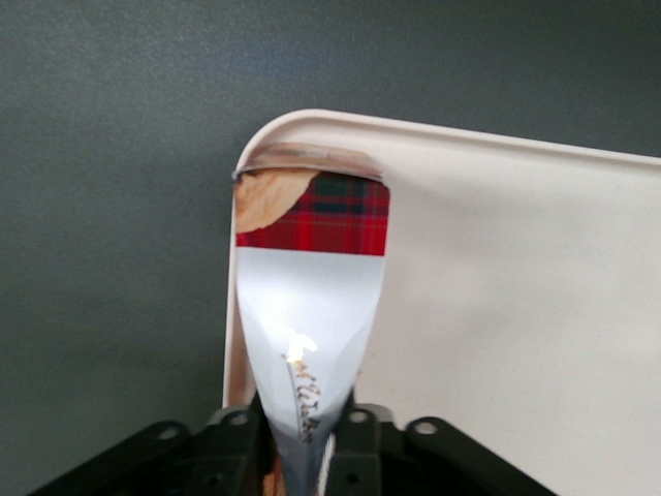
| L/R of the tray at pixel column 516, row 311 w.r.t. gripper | right |
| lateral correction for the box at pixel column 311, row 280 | right 0.005 metres |
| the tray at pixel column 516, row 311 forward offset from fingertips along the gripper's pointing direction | 0.050 metres |
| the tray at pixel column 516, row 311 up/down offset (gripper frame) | up 0.013 metres |
